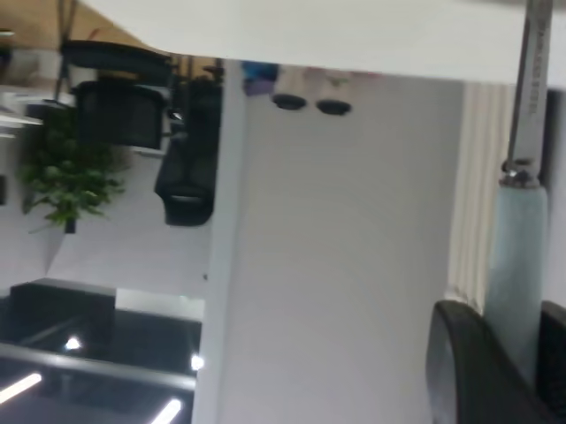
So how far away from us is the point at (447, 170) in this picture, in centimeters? It's roughly 143.1 cm from the lens.
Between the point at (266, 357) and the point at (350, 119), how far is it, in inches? 29.2 in
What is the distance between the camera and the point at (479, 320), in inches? It's 4.4 in away.
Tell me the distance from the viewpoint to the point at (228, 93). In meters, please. I'd say 1.586 m.
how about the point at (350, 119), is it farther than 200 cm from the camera no
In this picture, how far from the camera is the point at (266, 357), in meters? 1.626 m or so.
